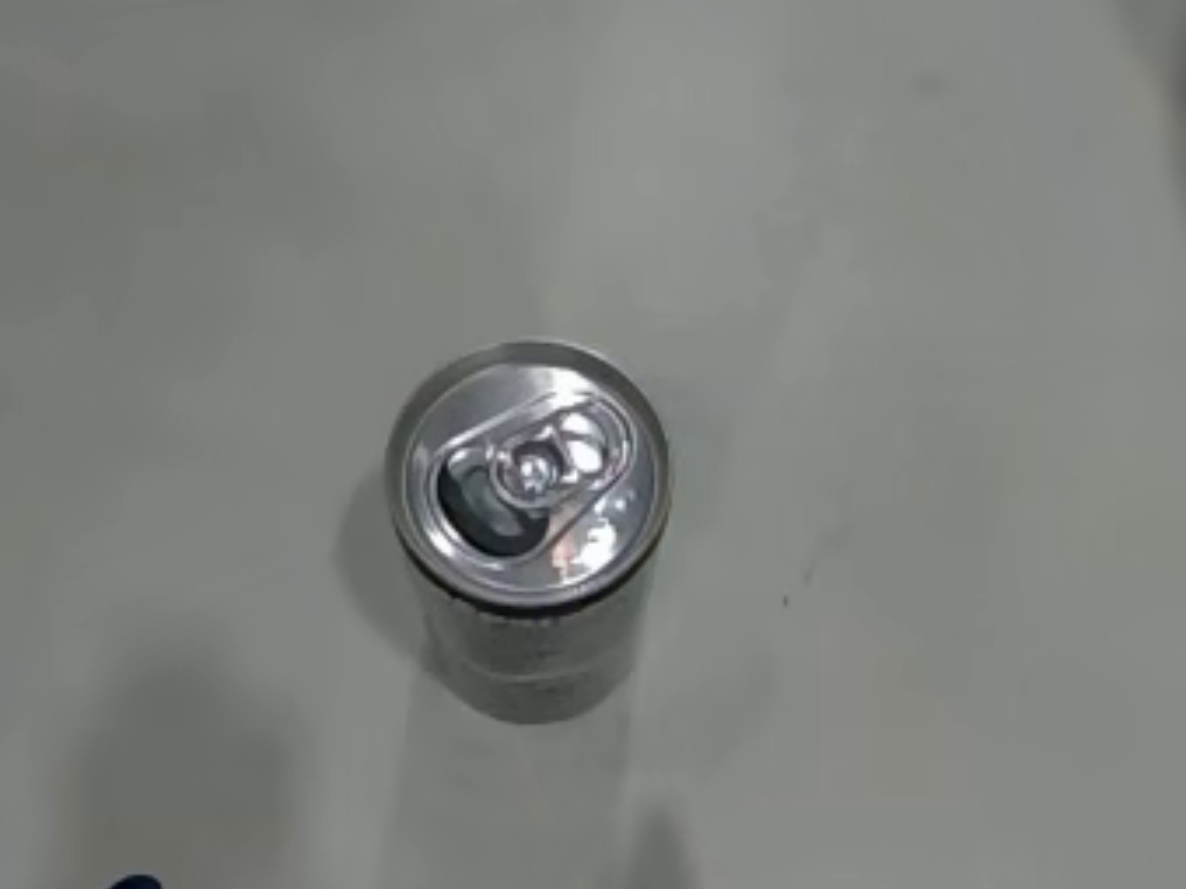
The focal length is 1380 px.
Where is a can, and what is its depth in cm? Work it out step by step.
Location: (530, 523)
Edge pixels: (415, 568), (668, 486)
Size in pixels = √((668 − 415)² + (568 − 486)²) = 266 px
True size ≈ 4.7 cm
Distance from the camera = focal length × true size / size in pixels = 1380 × 4.7 / 266 = 24.4 cm
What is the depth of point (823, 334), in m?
0.38
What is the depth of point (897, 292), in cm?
38.3
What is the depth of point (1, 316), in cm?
35.4
